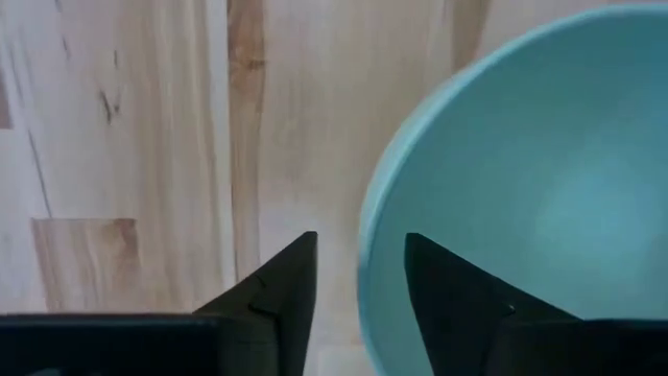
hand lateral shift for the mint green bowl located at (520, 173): right by 76 mm
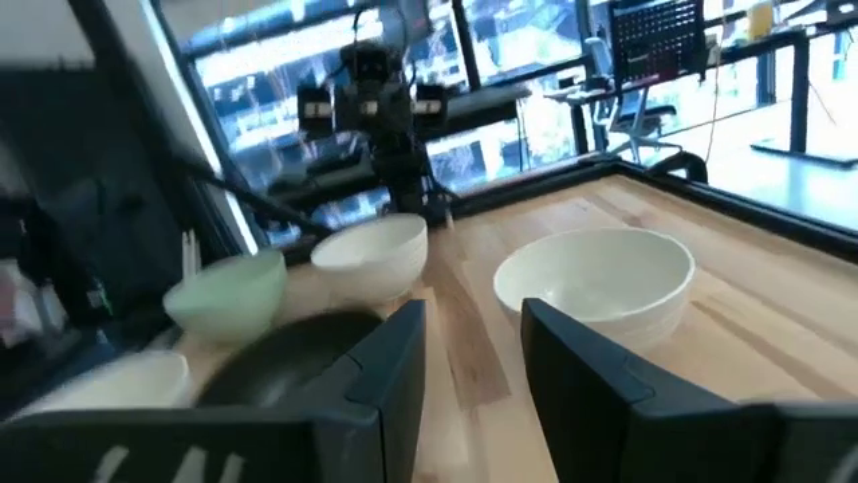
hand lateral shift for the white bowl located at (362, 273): left by 95 mm
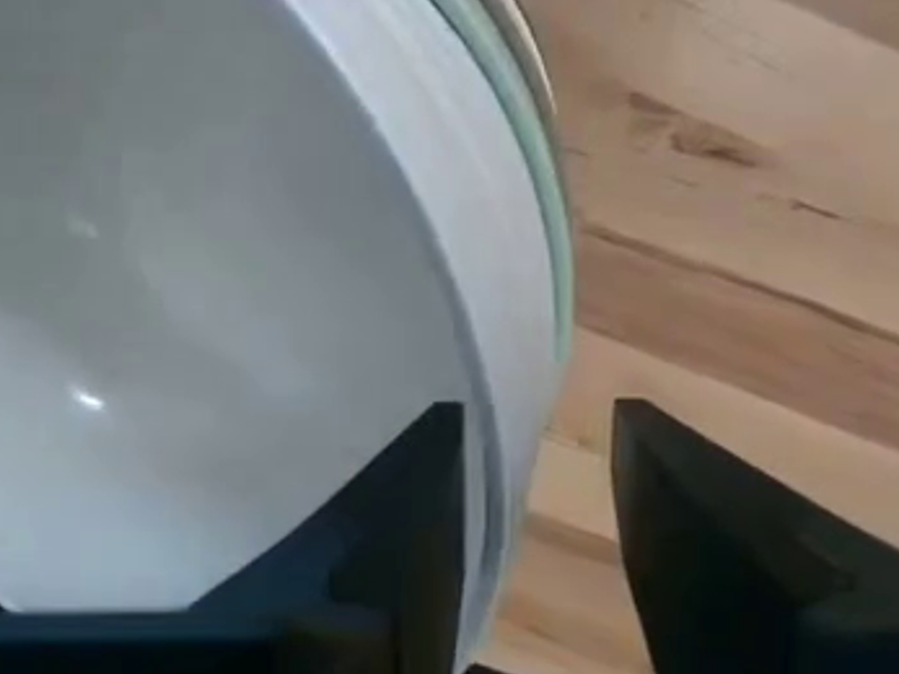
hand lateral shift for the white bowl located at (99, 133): left by 89 mm
